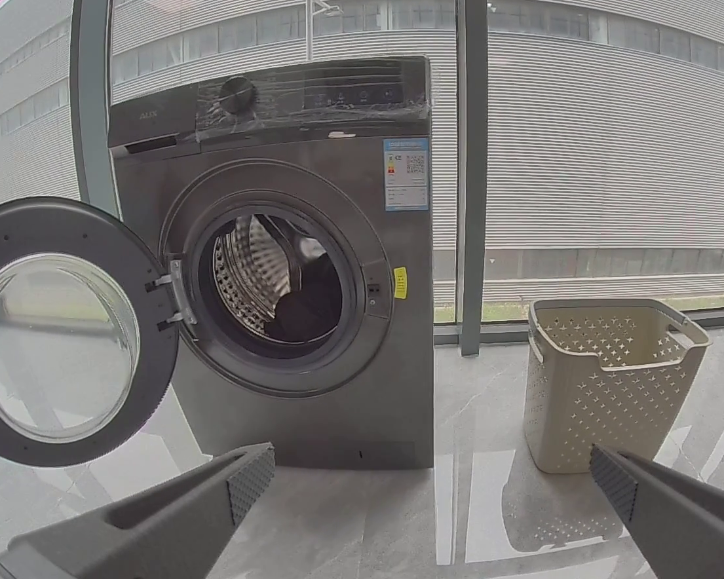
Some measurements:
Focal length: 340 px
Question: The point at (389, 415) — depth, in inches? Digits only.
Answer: 26.8

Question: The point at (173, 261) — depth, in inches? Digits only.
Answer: 24.6

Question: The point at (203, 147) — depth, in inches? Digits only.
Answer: 20.7

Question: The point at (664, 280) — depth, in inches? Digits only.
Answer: 42.7

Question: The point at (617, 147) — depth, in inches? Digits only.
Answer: 35.5

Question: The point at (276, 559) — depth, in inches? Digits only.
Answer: 22.6

